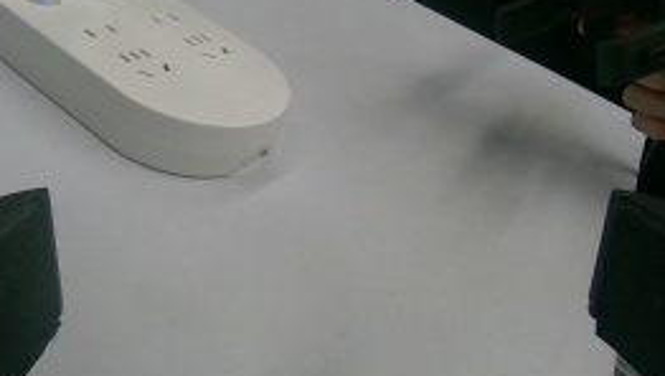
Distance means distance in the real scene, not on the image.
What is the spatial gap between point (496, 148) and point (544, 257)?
10.7 centimetres

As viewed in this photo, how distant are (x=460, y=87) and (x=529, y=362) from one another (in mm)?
268

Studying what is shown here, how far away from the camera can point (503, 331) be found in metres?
0.251

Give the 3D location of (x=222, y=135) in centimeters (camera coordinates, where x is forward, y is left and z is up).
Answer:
(23.3, 4.8, 2.2)

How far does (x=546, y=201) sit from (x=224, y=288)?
0.235m

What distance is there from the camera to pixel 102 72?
229 millimetres

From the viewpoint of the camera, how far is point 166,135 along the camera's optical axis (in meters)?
0.227

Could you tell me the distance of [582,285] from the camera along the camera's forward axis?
0.998ft

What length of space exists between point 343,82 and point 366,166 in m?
0.095

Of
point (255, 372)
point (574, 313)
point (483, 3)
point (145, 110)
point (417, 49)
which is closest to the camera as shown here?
point (255, 372)

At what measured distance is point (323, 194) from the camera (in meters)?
0.276

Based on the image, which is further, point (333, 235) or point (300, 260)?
point (333, 235)

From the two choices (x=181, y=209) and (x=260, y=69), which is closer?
(x=181, y=209)

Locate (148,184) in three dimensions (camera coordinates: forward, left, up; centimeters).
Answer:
(23.2, 8.0, 0.2)

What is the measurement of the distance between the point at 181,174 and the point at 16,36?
0.104 m

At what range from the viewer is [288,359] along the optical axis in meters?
0.195

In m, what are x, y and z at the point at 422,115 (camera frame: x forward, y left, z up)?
(0.391, -0.062, 0.051)

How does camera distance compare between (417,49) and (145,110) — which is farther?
(417,49)

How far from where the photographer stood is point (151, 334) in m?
0.180

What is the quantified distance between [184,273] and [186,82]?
3.61 inches

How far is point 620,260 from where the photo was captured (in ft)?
0.286

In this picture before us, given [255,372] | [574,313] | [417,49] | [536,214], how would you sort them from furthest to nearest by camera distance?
1. [417,49]
2. [536,214]
3. [574,313]
4. [255,372]

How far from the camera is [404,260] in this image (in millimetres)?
262
